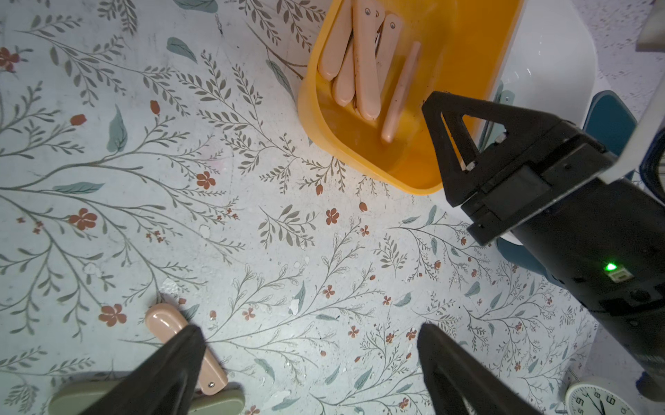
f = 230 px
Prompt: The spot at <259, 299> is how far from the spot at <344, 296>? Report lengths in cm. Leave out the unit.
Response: 9.3

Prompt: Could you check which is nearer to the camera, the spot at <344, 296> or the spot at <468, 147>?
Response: spot at <468, 147>

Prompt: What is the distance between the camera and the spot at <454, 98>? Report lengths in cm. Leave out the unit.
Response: 16.4

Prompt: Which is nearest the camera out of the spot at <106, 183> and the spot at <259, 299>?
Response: spot at <106, 183>

